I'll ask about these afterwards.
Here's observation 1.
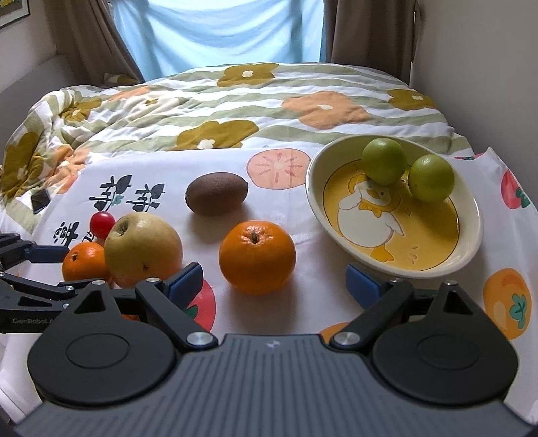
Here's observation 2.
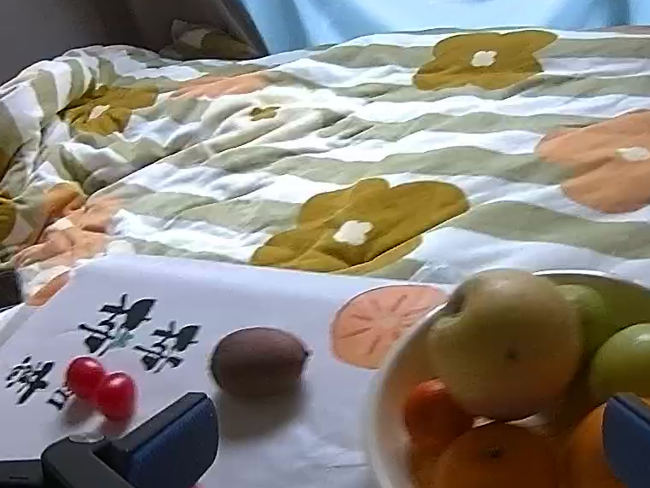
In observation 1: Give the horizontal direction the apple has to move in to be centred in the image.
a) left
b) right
b
